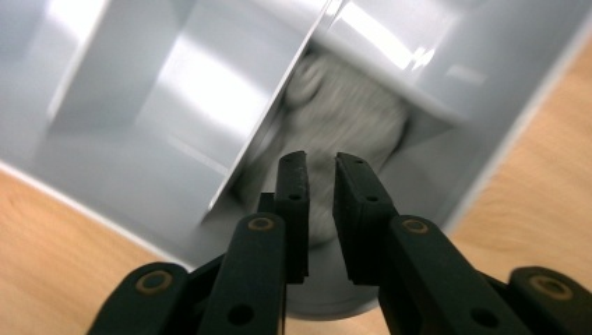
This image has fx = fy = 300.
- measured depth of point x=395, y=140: 13 centimetres
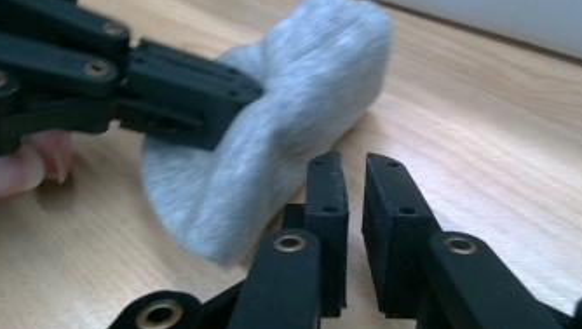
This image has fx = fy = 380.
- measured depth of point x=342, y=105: 10 centimetres
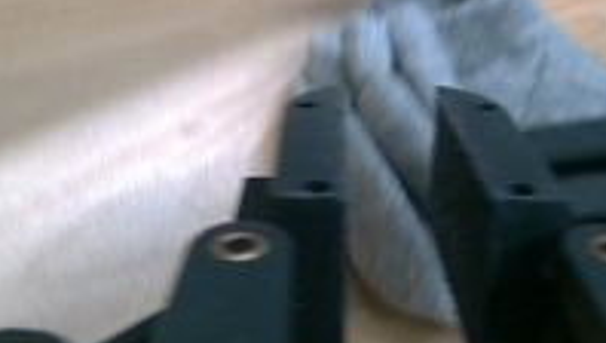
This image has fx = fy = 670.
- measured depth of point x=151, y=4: 15 centimetres
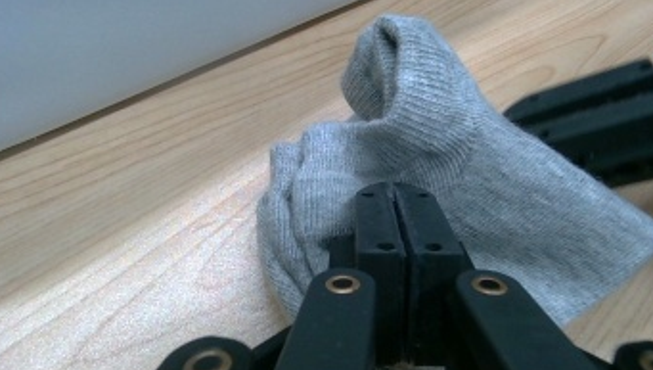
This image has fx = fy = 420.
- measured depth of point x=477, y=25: 20 centimetres
